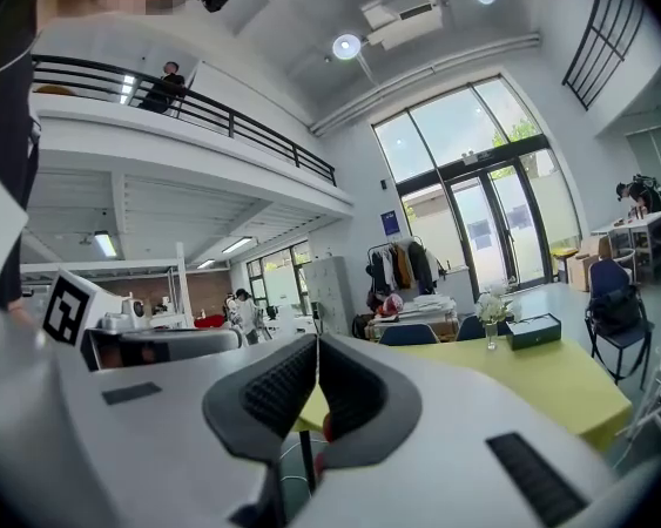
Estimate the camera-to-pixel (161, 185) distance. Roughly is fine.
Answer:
Depth: 5 ft.
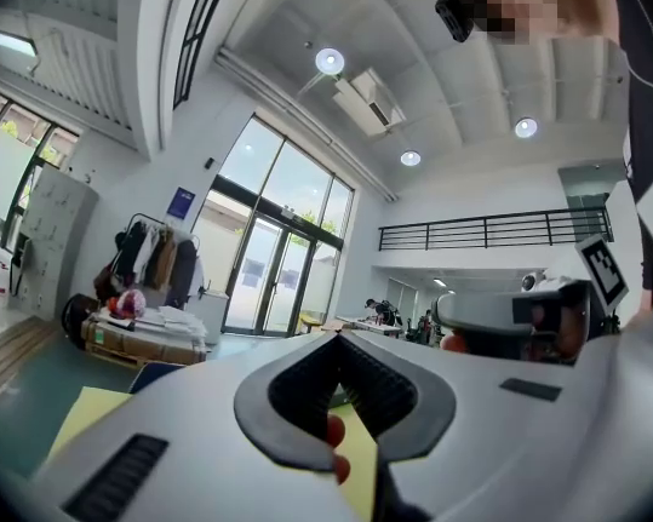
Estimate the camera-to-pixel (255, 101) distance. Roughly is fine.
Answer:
Depth: 10 ft.
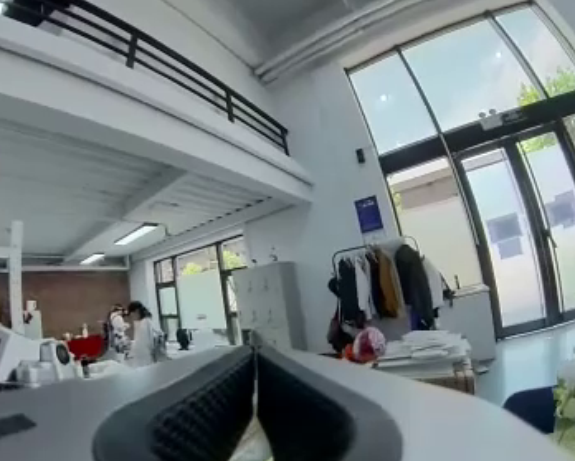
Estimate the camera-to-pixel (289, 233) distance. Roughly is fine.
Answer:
Depth: 13 ft.
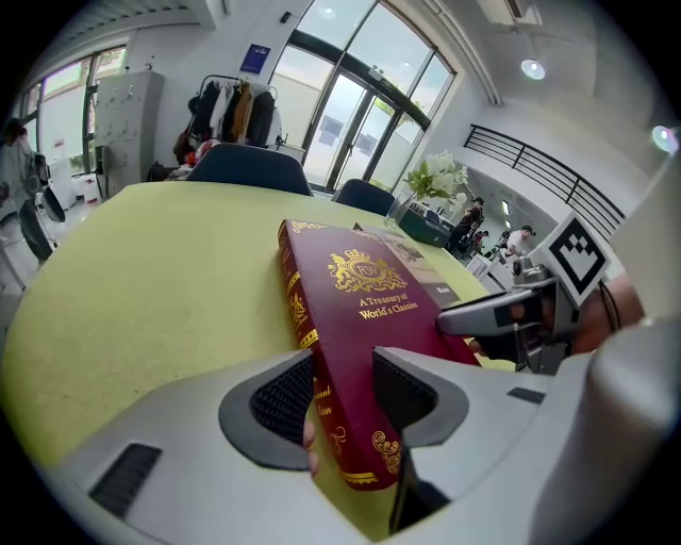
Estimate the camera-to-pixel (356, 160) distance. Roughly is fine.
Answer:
Depth: 10 ft.
